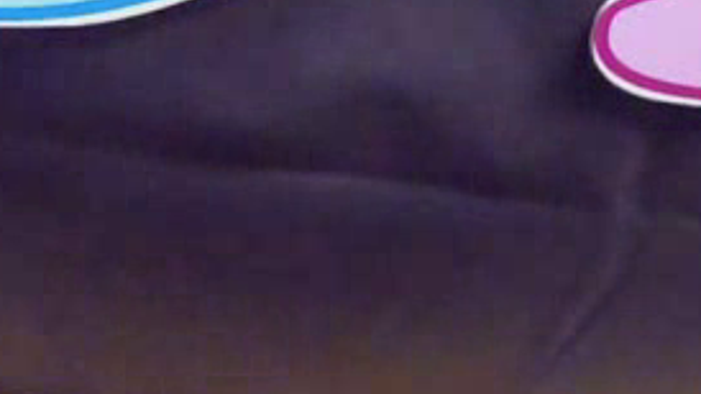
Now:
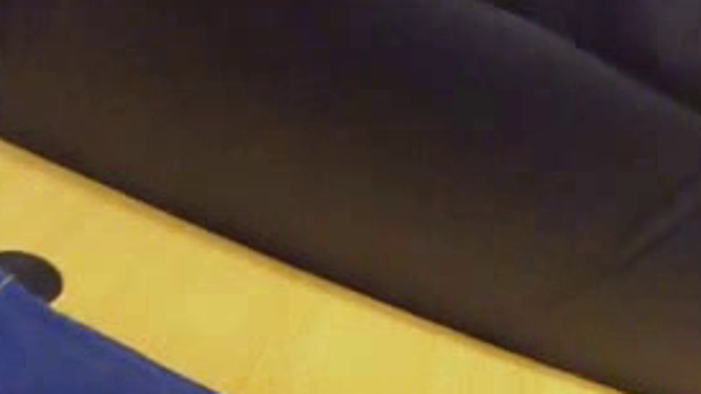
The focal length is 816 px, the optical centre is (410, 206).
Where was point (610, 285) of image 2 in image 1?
[556, 374]
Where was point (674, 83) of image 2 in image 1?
[529, 179]
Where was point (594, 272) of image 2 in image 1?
[535, 368]
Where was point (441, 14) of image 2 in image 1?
[260, 185]
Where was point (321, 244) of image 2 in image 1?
out of view
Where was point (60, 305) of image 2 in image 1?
out of view
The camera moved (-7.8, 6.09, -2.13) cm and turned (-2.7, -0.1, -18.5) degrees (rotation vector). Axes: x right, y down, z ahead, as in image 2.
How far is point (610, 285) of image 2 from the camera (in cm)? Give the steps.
In image 1: (556, 374)
Lens distortion: too large to triangulate
Depth by eye ~ 52.6 cm
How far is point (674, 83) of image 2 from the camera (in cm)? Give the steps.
In image 1: (529, 179)
Lens distortion: too large to triangulate
Depth by eye ~ 42.0 cm
